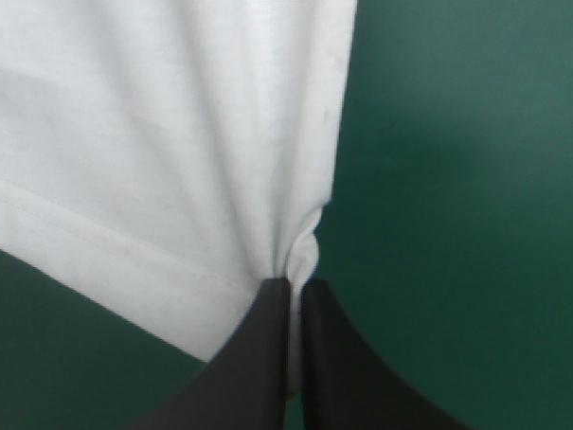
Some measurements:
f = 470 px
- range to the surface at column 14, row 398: 20.8 cm.
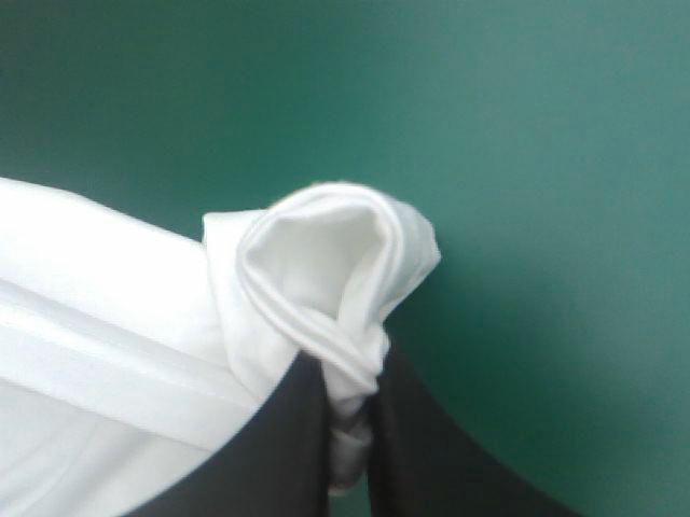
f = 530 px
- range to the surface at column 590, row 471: 15.2 cm.
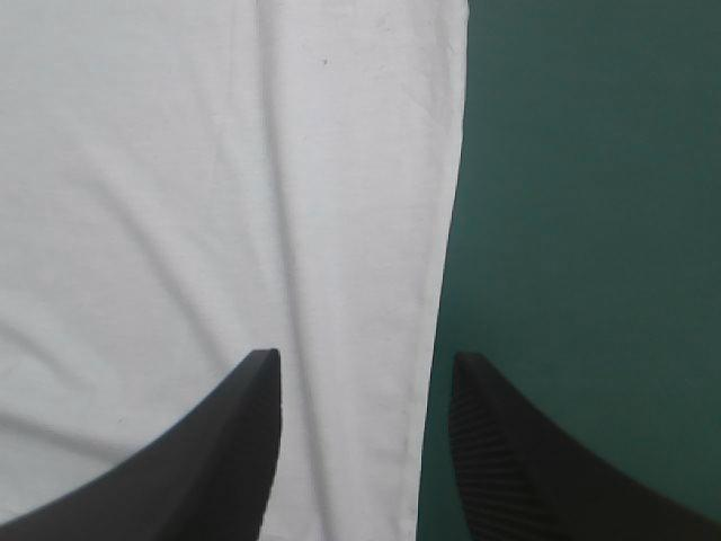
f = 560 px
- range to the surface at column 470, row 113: 33.0 cm.
